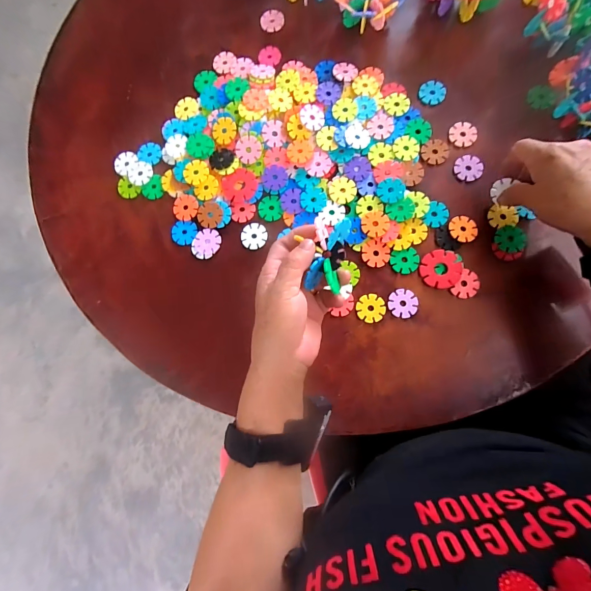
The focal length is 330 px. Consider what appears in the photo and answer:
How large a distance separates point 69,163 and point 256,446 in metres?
0.425

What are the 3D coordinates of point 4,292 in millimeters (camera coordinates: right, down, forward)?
(-872, -7, 955)

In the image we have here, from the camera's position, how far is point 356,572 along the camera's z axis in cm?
18.8

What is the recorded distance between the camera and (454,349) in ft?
1.163

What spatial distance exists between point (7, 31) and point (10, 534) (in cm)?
152.9

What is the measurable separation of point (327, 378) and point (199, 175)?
0.286 m

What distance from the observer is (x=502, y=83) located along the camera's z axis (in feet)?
1.331

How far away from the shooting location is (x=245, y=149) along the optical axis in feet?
1.306

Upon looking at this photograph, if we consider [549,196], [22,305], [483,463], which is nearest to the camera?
[483,463]

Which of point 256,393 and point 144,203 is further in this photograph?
point 144,203

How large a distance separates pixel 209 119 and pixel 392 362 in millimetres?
370

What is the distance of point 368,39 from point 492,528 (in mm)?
529

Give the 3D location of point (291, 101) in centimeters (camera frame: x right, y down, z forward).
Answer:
(-0.5, -24.3, 40.8)

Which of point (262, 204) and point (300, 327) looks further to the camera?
point (262, 204)

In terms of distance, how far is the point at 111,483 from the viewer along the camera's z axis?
33.98 inches

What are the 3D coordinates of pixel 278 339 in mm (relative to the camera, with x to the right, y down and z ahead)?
(-14, 36, 259)

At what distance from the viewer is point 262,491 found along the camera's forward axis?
0.255m

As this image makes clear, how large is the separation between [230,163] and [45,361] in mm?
894

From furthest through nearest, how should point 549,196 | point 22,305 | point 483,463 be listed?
point 22,305 → point 549,196 → point 483,463

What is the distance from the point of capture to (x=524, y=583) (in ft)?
0.529

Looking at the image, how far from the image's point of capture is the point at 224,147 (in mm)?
405

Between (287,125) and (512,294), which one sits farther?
(287,125)

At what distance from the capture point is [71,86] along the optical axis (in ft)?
1.426
